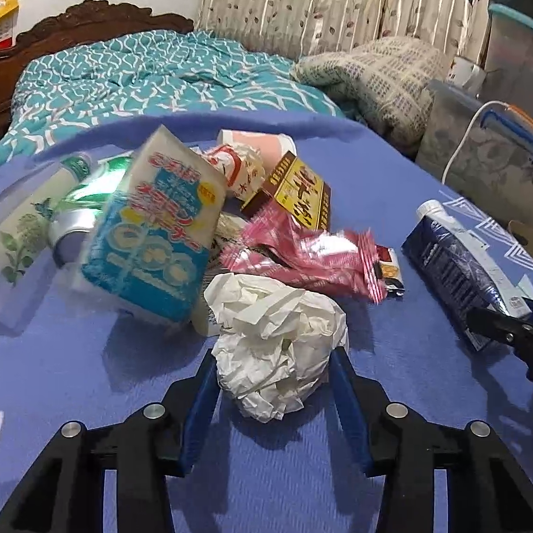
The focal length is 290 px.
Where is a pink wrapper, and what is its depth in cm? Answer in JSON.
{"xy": [308, 258], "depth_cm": 14.7}
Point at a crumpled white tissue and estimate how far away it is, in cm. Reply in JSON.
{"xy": [279, 320], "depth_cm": 11.4}
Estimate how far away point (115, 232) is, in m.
0.110
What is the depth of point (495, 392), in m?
0.160
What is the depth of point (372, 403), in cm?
8.1
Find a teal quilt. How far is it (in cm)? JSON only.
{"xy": [152, 74], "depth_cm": 89.6}
